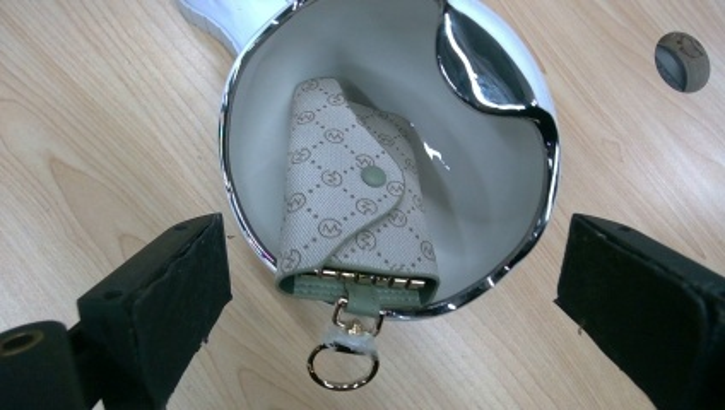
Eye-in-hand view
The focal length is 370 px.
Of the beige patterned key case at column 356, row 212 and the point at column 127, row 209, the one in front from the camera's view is the beige patterned key case at column 356, row 212.
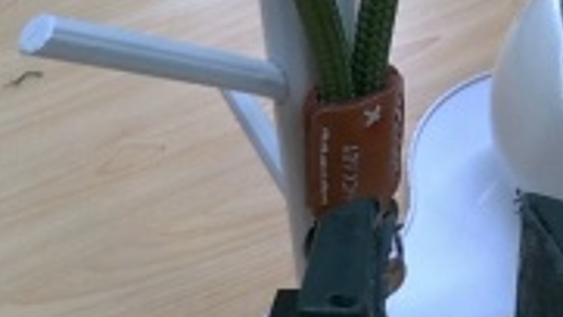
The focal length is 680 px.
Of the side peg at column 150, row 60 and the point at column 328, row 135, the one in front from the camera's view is the side peg at column 150, row 60.
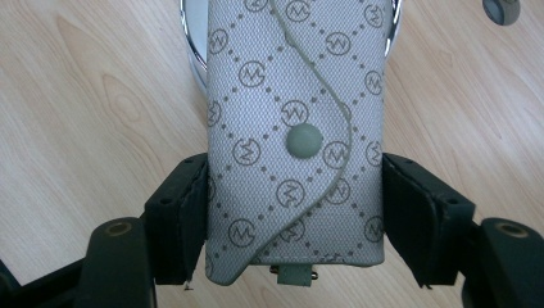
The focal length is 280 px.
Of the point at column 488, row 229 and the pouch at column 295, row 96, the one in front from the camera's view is the point at column 488, row 229.
